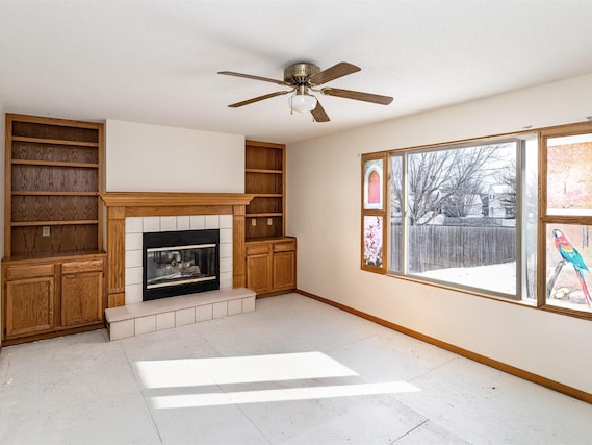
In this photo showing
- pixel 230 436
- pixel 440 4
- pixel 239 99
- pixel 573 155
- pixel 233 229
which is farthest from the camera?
pixel 233 229

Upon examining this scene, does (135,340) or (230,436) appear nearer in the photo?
(230,436)

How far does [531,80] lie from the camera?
9.07 feet

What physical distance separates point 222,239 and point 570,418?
419cm

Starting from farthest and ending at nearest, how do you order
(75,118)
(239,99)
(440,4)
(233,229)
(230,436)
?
1. (233,229)
2. (75,118)
3. (239,99)
4. (230,436)
5. (440,4)

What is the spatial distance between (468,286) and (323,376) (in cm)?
175

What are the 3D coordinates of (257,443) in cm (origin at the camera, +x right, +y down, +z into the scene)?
(-24, 139, 219)

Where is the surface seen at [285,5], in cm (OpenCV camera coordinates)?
(-5, -110, 177)

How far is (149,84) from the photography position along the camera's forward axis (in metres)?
3.00

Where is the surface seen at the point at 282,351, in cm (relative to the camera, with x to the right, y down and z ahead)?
(-14, 133, 358)

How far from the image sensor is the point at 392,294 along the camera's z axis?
4.19m

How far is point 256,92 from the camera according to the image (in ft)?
10.5

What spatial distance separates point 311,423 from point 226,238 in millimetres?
3174

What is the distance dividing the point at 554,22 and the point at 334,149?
129 inches

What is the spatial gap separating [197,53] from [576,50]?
2504 mm

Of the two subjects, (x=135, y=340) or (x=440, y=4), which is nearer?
(x=440, y=4)

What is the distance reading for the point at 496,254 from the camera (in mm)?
3292

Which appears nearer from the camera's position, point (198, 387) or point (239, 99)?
point (198, 387)

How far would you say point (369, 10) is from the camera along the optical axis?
1.80 metres

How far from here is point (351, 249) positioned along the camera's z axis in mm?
4817

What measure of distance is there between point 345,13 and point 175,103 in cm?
228

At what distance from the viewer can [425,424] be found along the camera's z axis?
2.37 m

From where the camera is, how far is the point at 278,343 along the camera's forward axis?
3.80 metres
